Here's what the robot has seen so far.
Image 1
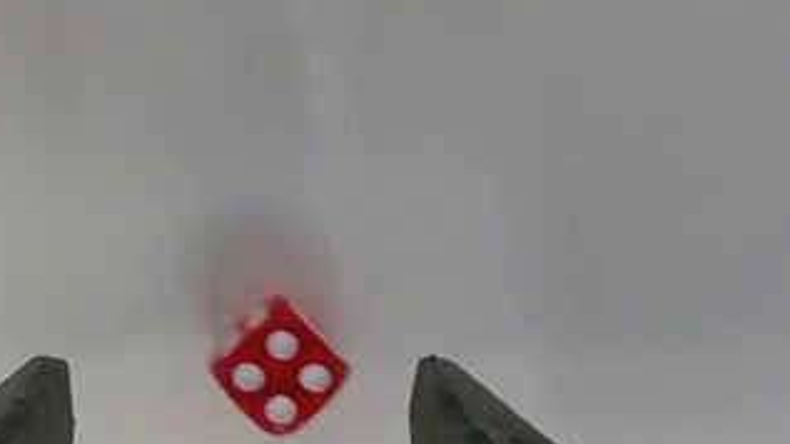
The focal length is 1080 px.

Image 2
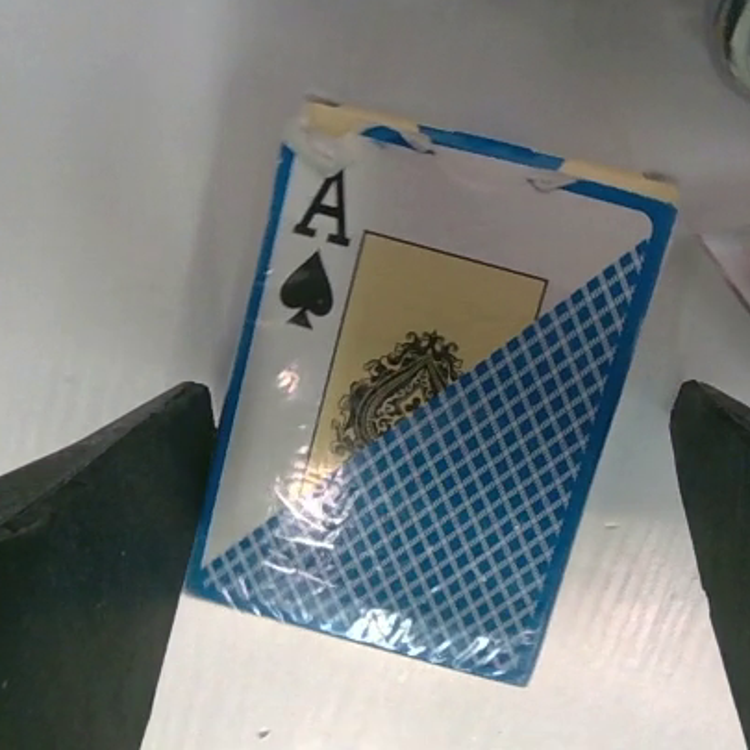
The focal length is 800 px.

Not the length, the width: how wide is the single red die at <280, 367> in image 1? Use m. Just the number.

0.019

